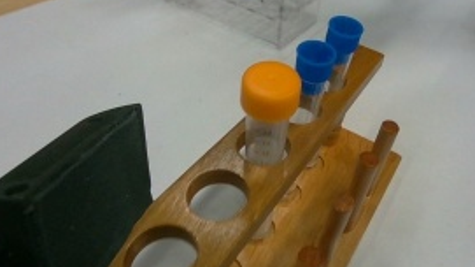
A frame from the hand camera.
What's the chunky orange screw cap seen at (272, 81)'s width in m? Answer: roughly 0.019 metres
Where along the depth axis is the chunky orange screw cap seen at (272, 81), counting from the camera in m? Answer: roughly 0.129 metres
